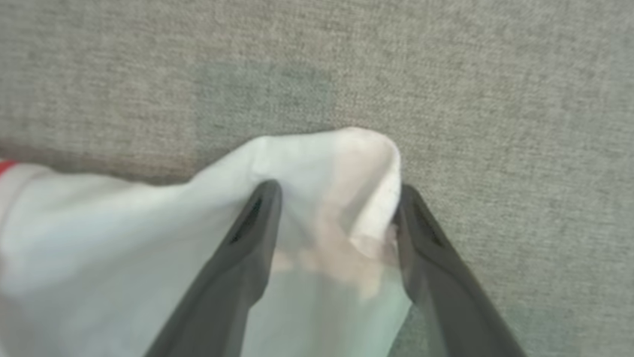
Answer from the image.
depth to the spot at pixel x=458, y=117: 92 mm
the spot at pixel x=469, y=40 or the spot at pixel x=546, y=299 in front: the spot at pixel x=469, y=40
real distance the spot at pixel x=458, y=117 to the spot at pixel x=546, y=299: 63 mm
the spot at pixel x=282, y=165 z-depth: 91 mm
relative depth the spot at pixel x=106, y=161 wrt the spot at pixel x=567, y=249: -20 mm
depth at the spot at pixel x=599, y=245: 107 mm
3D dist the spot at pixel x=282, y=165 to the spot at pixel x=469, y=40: 55 mm
